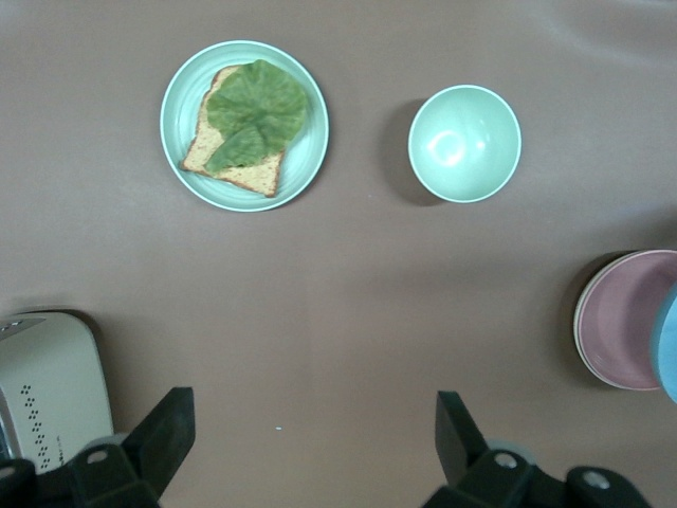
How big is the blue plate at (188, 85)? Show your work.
Physical size ≈ 20.0 cm
Edges: (244, 40), (244, 211)
Apparent size = 211 - 40 = 171 px
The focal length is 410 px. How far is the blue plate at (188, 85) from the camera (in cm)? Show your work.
Depth = focal length · physical size / apparent size = 410 · 20.0 / 171 = 48.0 cm
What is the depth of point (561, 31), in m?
0.519
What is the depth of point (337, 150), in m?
0.522
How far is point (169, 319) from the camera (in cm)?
53.8
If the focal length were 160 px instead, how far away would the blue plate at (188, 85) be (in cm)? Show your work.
Depth = focal length · physical size / apparent size = 160 · 20.0 / 171 = 18.7 cm
